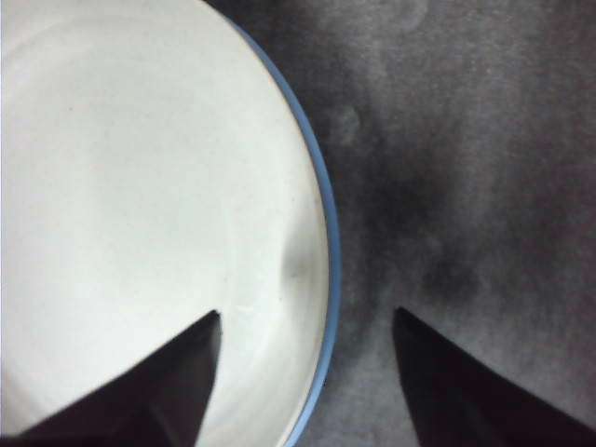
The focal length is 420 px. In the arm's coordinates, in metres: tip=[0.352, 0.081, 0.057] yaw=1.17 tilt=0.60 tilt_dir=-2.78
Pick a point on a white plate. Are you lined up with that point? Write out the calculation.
White plate: pixel (141, 195)
Spot straight below the gripper: (315, 320)
Offset right in the image ≈ -0.078 m
Offset up in the image ≈ 0.042 m
Image right, in the arm's axes = (cos(yaw), sin(yaw)) = (cos(1.17), sin(1.17)) = (0.390, 0.921)
Image up, in the arm's axes = (-sin(yaw), cos(yaw)) = (-0.921, 0.390)
Move = offset right * image right + offset up * image up = -0.078 * (0.390, 0.921) + 0.042 * (-0.921, 0.390) = (-0.069, -0.055) m
Goal = tip + move = (0.352, 0.081) + (-0.069, -0.055) = (0.283, 0.026) m
Length of the move = sqrt((-0.069)^2 + (-0.055)^2) = 0.088 m
Lined up (within 0.02 m)? 0.088 >= 0.02, so no
